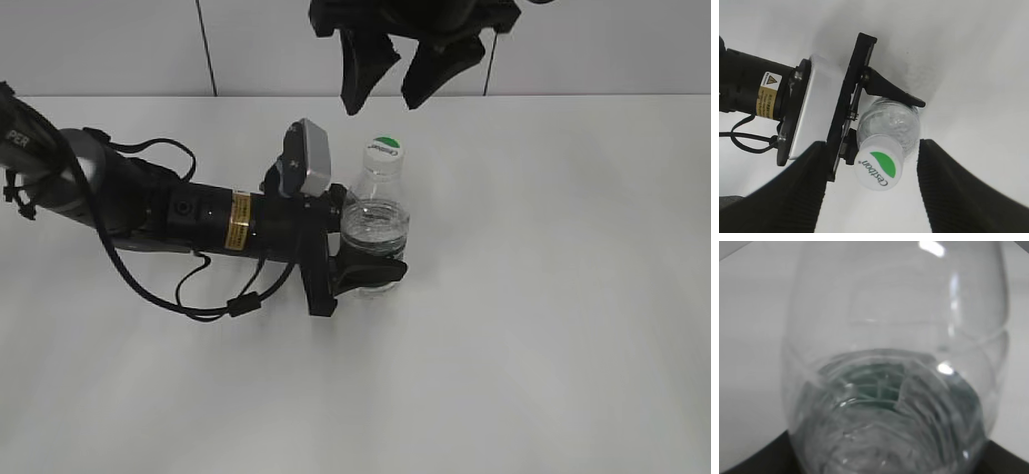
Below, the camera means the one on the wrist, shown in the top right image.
Lateral offset, tool tip to the cap @ <880, 169> in cm? Answer in a sentence. -> Compared with the fingertips, the cap @ <880, 169> sits off to the side by 0.5 centimetres to the right.
I need the approach-axis distance from the fingertips to the cap @ <880, 169>. Answer in cm. Answer in a sentence. -> Projected onto the approach axis, the distance from the fingertips to the cap @ <880, 169> comes to 2.6 centimetres.
In the wrist camera's image, what's the vertical gap between the cap @ <880, 169> and the gripper's pointing direction in cm? Answer in a sentence. -> In the wrist view, the vertical jog that puts the tool tip in line with the cap @ <880, 169> is 2.8 centimetres down.
